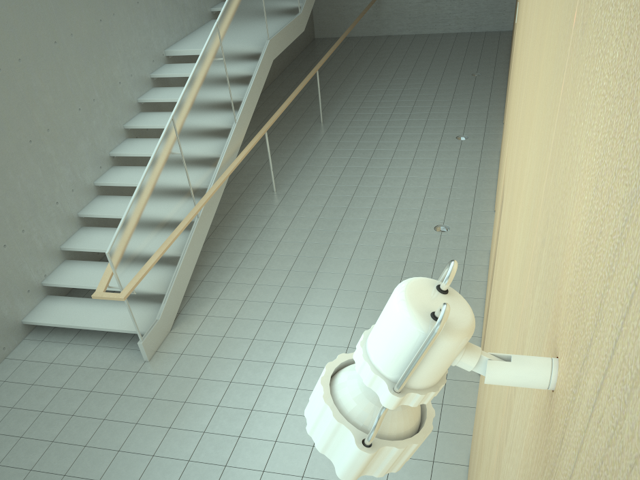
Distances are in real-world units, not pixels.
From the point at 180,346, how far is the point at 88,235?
80.2 inches

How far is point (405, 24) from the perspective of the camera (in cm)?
1571

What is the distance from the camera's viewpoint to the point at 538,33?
1.59 metres

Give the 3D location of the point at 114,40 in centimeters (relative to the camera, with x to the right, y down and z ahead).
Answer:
(-249, -229, 809)

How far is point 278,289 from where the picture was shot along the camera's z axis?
21.5 feet

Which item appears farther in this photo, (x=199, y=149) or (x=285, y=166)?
(x=285, y=166)

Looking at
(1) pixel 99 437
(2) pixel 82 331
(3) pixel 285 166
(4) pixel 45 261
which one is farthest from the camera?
(3) pixel 285 166

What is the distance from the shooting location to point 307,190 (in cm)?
872

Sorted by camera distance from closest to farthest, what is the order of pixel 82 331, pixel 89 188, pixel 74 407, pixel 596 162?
1. pixel 596 162
2. pixel 74 407
3. pixel 82 331
4. pixel 89 188

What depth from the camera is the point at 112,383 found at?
5373mm

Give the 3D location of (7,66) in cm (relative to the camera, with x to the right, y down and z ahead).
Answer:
(-300, -158, 635)

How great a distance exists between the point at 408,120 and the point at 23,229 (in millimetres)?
6603

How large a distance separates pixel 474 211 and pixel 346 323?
8.96 ft

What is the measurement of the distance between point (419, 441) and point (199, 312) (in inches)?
236

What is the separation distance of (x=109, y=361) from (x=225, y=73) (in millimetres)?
3606

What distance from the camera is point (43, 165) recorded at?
670 cm

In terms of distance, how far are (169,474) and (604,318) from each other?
4569mm

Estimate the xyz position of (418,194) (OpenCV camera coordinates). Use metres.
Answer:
(1.32, -0.57, 8.27)

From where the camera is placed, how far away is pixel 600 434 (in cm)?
28

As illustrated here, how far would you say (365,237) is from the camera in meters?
7.38

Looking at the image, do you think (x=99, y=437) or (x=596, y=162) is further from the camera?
(x=99, y=437)

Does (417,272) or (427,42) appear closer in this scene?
(417,272)

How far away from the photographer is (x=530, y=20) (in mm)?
2405
